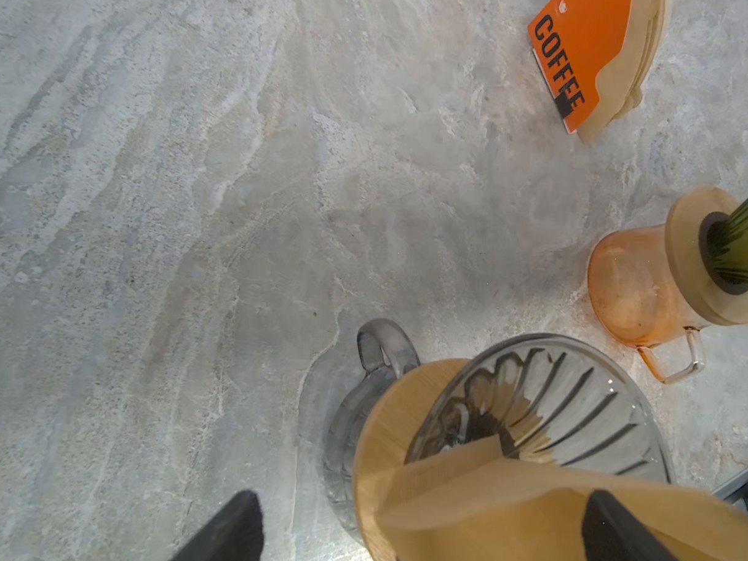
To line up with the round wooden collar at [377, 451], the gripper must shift left.
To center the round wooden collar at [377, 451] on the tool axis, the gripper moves 0.020 meters left and 0.057 meters down.
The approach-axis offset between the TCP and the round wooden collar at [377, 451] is 0.067 meters.
